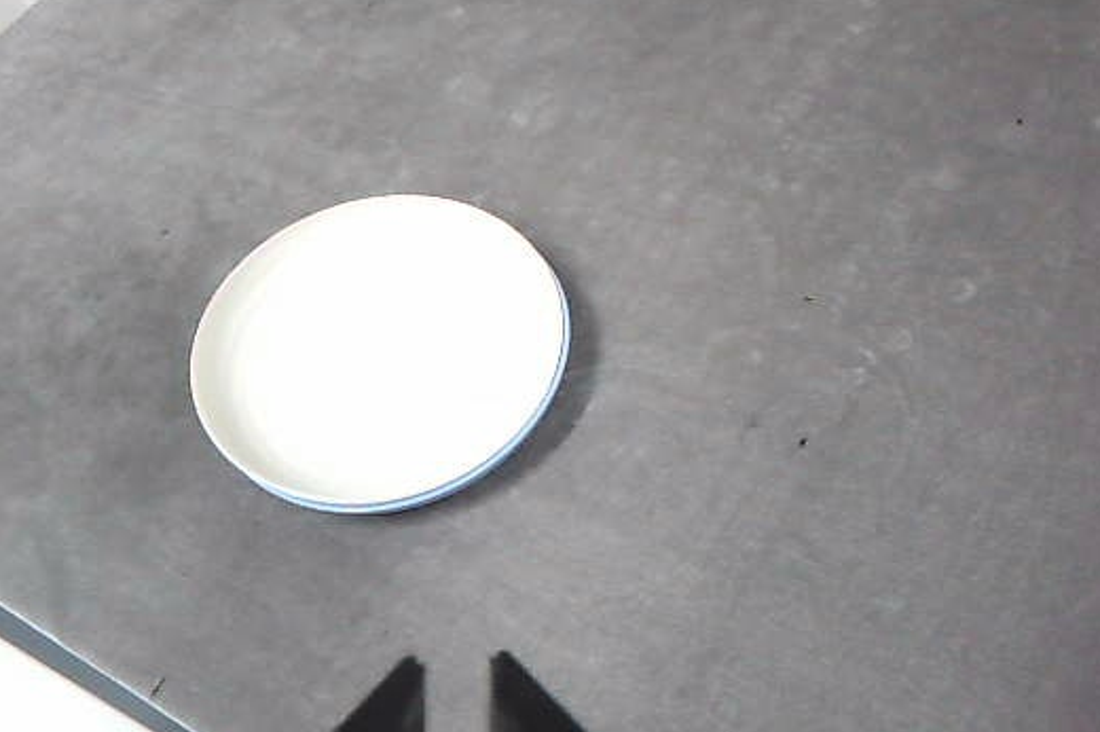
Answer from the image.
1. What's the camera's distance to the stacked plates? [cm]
Approximately 53.4 centimeters.
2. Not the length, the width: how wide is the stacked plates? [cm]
Approximately 19.9 centimeters.
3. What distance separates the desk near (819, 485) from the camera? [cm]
Approximately 43.7 centimeters.
